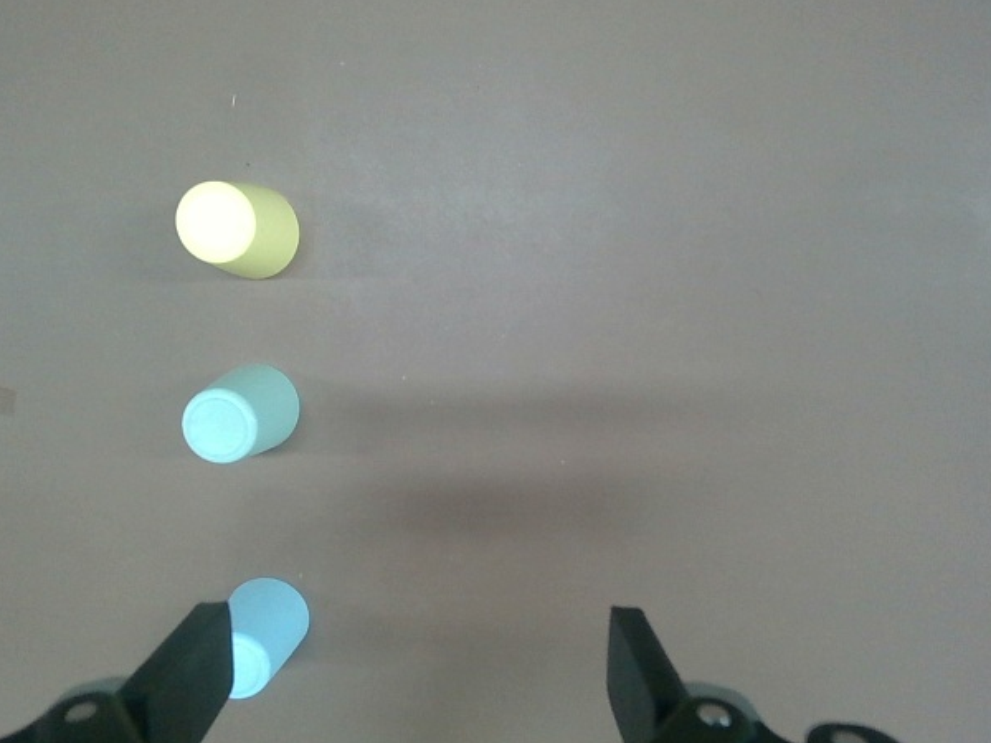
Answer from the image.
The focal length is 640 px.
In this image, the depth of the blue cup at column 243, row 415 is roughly 46.4 centimetres.
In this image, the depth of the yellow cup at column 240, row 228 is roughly 44.5 centimetres.
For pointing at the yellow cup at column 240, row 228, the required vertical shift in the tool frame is up.
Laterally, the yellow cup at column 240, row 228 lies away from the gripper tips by 14.7 centimetres left.
